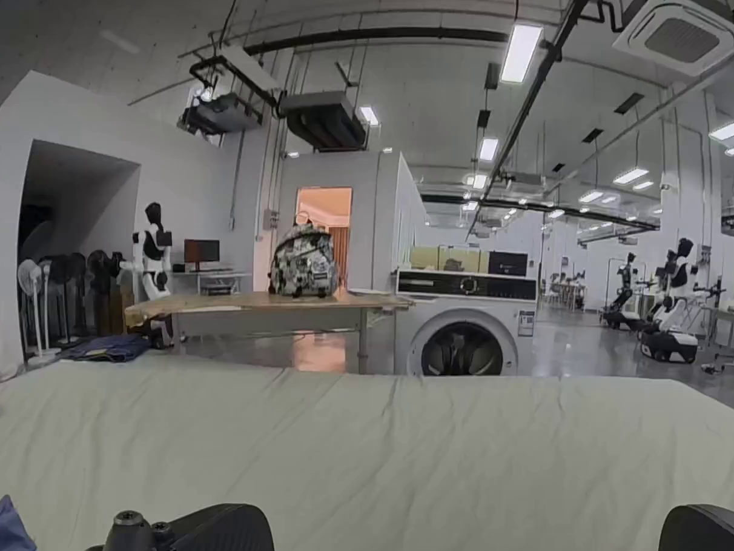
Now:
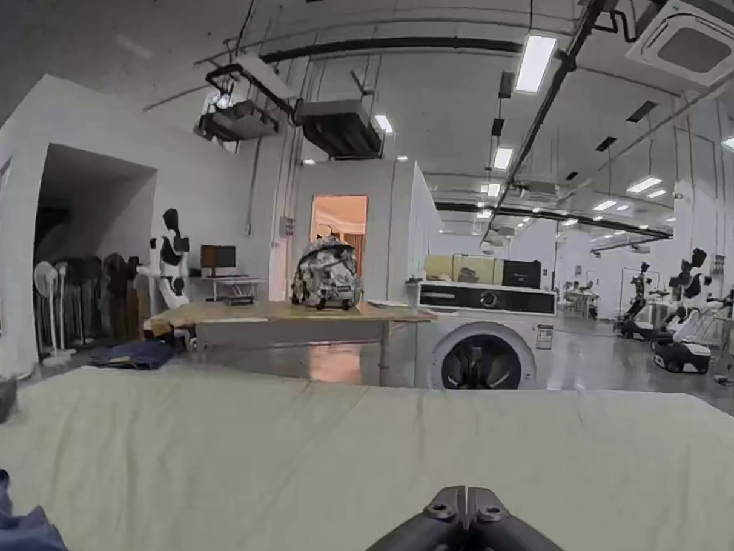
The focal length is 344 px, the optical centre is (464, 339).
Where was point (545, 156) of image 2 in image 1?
[531, 148]
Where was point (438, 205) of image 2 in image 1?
[424, 197]
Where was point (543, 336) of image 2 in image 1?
[525, 323]
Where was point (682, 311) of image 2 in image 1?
[668, 300]
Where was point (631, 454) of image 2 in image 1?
[613, 440]
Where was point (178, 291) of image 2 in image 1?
[161, 286]
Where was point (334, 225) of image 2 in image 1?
[319, 217]
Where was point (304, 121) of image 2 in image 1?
[289, 113]
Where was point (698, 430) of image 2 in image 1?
[684, 415]
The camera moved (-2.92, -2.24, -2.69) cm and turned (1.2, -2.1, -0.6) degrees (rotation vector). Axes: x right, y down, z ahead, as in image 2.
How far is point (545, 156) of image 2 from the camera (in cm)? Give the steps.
In image 1: (531, 148)
Lens distortion: too large to triangulate
Estimated depth ≈ 782.4 cm
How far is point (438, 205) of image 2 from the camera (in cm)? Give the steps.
In image 1: (424, 197)
Lens distortion: too large to triangulate
Estimated depth ≈ 792.0 cm
